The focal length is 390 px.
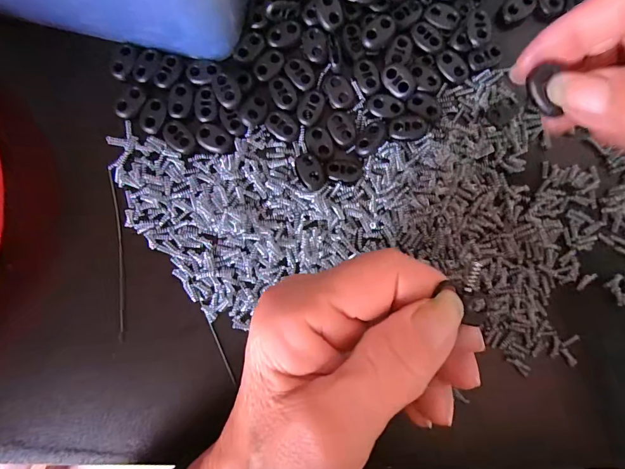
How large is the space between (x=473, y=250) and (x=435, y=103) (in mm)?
87

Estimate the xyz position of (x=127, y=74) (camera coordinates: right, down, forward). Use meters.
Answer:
(-0.111, -0.096, 0.235)

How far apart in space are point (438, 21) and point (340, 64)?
0.063m

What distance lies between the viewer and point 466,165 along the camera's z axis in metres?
0.223

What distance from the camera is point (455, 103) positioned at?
0.231 meters

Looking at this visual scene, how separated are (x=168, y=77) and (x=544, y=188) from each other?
0.756 feet

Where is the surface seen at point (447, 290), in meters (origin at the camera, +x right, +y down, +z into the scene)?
(0.045, 0.019, 0.130)

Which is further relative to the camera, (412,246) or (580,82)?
(412,246)

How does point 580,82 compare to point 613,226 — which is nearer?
point 580,82

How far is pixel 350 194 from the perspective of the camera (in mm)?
225

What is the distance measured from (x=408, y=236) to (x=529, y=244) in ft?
0.230

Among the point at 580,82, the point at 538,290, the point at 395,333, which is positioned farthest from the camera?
the point at 538,290

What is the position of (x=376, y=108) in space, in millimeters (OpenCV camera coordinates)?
(38, -74, 229)

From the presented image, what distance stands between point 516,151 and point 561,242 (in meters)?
0.058

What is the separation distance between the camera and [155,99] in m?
0.233

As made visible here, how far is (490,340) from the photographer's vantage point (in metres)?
0.221

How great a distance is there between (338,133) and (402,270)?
0.404 ft

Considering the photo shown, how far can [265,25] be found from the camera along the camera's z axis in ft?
0.767

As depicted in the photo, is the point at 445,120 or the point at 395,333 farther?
the point at 445,120

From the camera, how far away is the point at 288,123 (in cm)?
22.9

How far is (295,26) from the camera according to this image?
0.232 metres

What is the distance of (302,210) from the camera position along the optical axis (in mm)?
227

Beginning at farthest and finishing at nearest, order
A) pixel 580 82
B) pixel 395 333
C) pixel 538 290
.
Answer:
pixel 538 290, pixel 580 82, pixel 395 333
